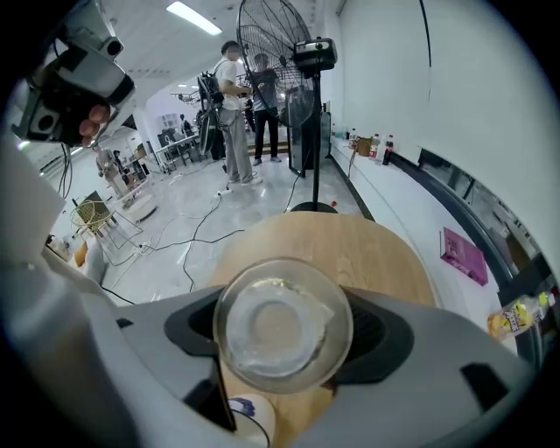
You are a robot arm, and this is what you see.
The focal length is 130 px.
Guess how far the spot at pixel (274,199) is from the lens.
1.330 meters
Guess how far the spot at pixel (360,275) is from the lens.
0.241 meters
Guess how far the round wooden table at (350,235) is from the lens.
0.320 meters
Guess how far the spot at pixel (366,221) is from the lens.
0.351 meters
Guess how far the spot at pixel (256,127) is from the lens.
1.827 meters
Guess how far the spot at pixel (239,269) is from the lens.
0.285 meters
